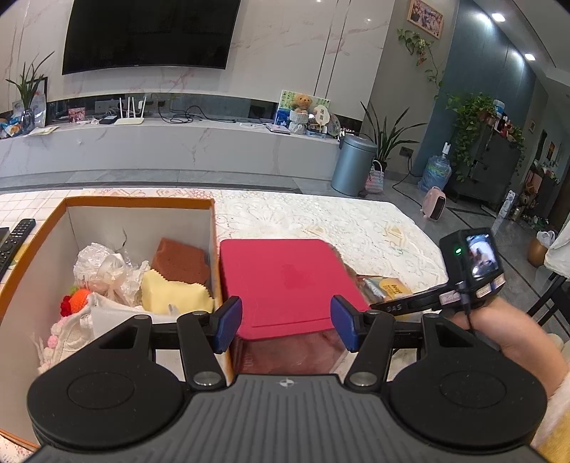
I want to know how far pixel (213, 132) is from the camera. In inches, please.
59.8 in
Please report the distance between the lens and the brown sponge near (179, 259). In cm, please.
31.1 cm
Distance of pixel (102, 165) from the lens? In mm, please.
1386 mm
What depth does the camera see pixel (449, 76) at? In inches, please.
72.2 in
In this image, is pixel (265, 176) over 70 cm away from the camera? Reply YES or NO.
YES
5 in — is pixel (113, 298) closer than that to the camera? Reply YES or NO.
NO
